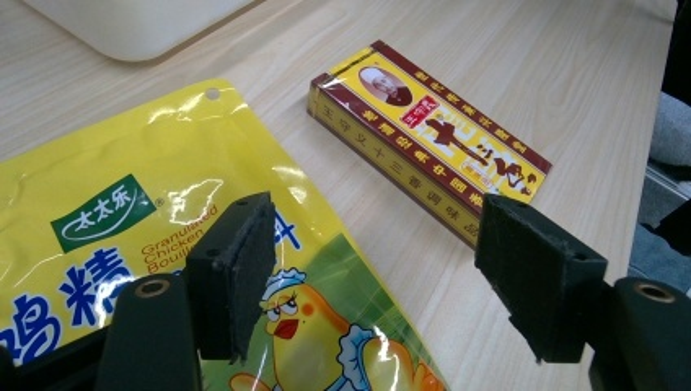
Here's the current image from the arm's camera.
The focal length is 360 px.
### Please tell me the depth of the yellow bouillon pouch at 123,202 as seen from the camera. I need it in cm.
~13.6 centimetres.

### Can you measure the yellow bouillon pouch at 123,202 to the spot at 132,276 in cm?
~3.1 centimetres.

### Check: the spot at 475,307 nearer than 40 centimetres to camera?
Yes.

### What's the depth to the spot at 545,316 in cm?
~7.3 centimetres.

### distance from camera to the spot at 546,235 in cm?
~7.4 centimetres.

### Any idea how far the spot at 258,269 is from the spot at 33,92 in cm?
~17.1 centimetres.

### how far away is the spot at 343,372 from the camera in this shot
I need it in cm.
~11.6 centimetres.

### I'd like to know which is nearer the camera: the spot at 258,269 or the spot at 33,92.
The spot at 258,269.

